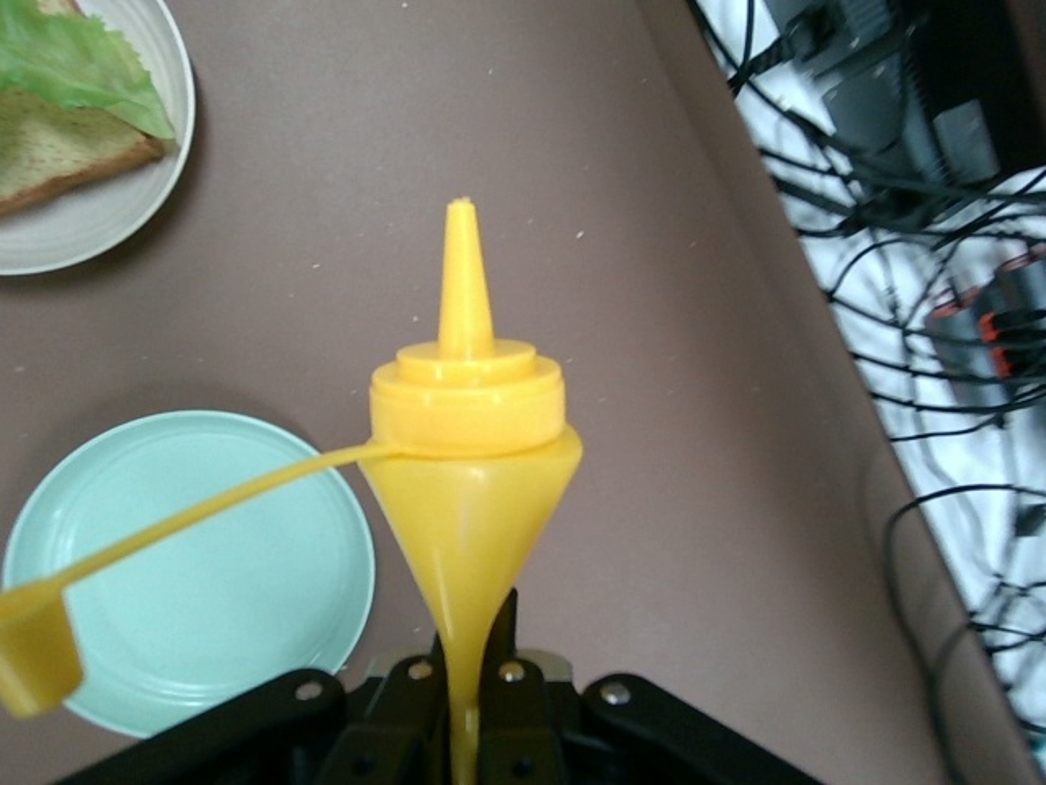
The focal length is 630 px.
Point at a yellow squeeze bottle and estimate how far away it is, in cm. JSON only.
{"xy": [474, 475], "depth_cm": 11.3}
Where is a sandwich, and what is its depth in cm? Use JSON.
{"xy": [82, 107], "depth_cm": 33.7}
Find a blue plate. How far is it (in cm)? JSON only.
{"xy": [259, 592], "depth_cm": 39.3}
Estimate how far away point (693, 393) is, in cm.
46.3
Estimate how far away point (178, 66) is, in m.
0.348
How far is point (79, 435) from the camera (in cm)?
37.0
